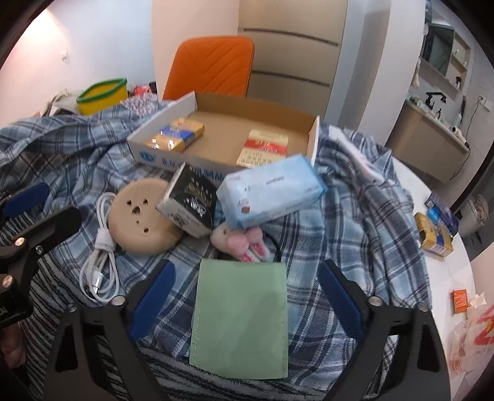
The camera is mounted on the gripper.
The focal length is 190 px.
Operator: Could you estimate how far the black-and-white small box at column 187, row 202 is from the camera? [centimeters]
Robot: 14.6 centimeters
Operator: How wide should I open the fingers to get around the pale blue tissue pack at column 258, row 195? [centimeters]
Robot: 4.4 centimeters
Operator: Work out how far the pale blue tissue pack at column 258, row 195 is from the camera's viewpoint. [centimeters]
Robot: 14.1 centimeters
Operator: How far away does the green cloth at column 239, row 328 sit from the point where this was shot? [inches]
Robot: 4.6 inches
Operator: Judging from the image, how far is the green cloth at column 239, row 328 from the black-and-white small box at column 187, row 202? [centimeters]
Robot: 10.4 centimeters
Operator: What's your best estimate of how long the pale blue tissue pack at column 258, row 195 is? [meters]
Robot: 0.082 meters
